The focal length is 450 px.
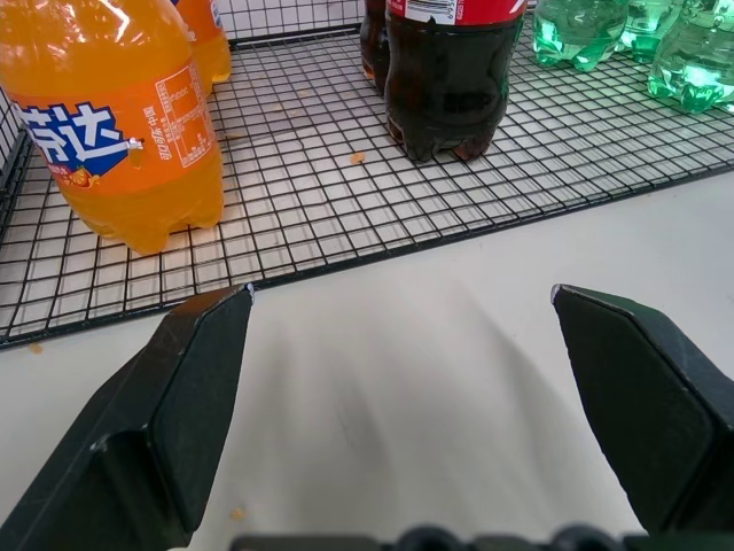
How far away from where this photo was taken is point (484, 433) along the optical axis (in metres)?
0.14

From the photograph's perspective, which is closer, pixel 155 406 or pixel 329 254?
pixel 155 406

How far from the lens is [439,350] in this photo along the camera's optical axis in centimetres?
16.3

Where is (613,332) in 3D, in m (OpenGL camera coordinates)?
(0.045, -0.010, -0.082)

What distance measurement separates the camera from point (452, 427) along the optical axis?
142 millimetres

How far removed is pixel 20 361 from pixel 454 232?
0.584ft

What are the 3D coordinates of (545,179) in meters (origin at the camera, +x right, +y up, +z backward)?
(0.095, 0.052, -0.237)

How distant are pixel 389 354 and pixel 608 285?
9.8 cm

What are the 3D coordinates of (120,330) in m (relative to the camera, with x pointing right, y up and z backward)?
(-0.093, -0.020, -0.171)

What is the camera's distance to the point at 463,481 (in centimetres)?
13.0

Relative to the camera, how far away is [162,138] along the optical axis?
167 mm

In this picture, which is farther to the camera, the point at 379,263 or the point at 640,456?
the point at 379,263

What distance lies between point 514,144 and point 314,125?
12.1cm

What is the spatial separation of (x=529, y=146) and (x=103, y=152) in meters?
0.22

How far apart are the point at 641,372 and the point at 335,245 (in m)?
0.14

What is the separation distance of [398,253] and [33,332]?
0.14 meters

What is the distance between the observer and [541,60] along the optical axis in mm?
340

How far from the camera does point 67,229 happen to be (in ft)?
0.69

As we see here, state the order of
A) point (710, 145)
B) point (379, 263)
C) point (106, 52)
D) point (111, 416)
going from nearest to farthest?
point (111, 416) → point (106, 52) → point (379, 263) → point (710, 145)

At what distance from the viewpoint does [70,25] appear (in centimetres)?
13.9

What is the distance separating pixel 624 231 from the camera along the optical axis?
8.29 inches

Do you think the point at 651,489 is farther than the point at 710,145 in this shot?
No

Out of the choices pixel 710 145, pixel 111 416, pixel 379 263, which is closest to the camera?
pixel 111 416
